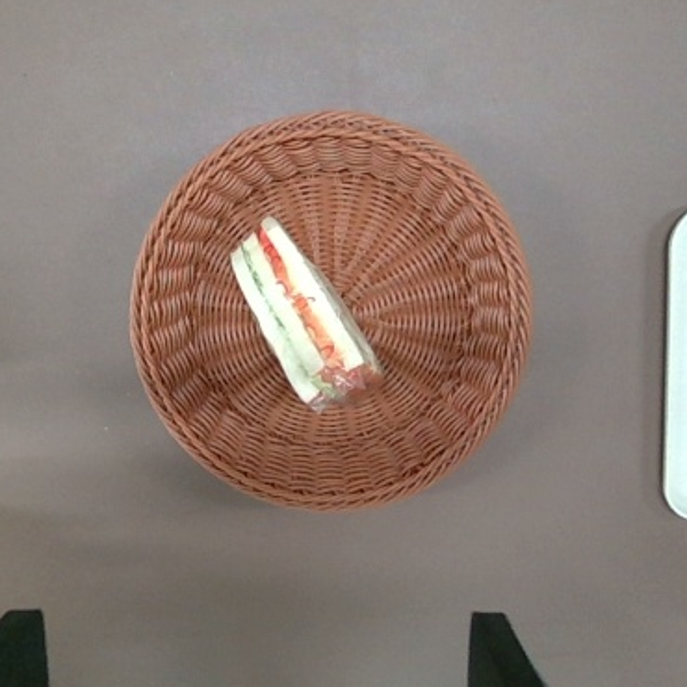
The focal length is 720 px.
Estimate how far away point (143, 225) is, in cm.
56.7
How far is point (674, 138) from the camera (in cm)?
54.7
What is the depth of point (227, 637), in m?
0.655
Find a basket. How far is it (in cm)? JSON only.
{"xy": [413, 238], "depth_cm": 55.1}
